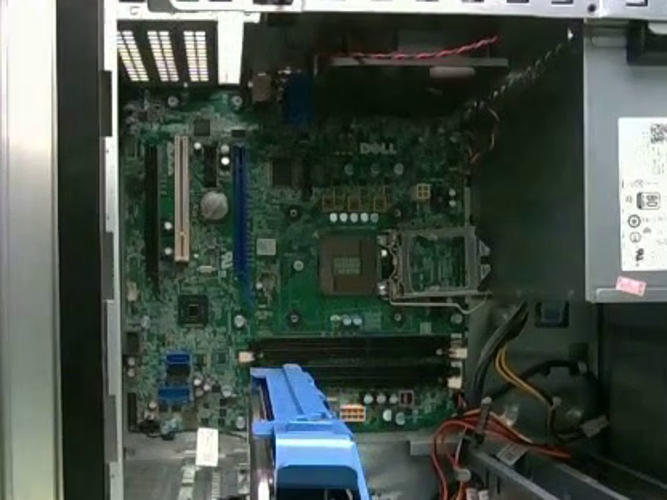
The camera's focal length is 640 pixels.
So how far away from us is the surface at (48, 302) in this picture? roughly 0.44 metres
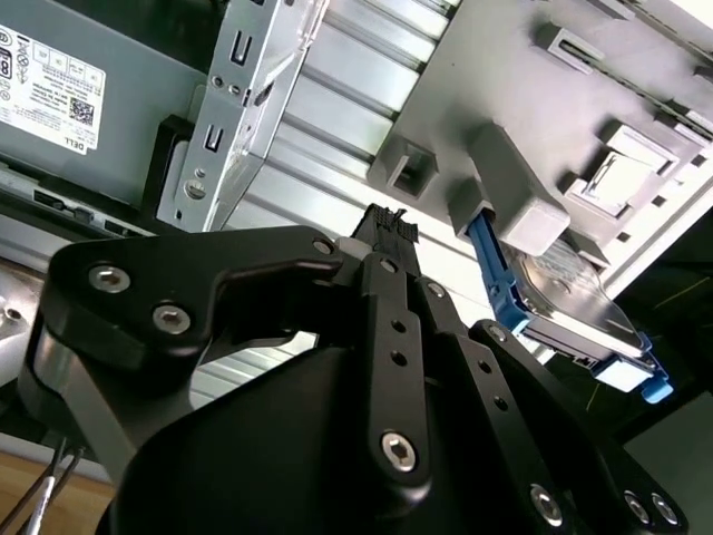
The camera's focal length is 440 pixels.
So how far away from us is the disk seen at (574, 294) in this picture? roughly 0.28 metres
